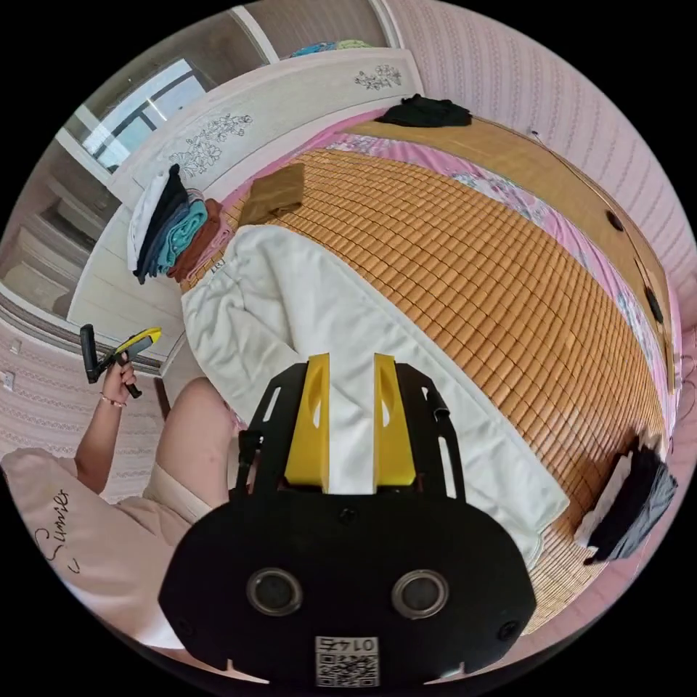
Query: Is pixel x=504, y=446 or is pixel x=219, y=477 the farther one from the camera?
A) pixel x=219, y=477
B) pixel x=504, y=446
Result: A) pixel x=219, y=477
Query: How far is pixel x=251, y=252 from me, looking through this camera?
A) 18.2 inches
B) 9.2 inches
C) 4.7 inches
D) 2.4 inches
Result: A) 18.2 inches
Query: Give the 3D distance separating pixel x=484, y=326 and pixel x=265, y=331.
A) 16.5 inches
B) 9.1 inches
C) 29.9 inches
Result: A) 16.5 inches
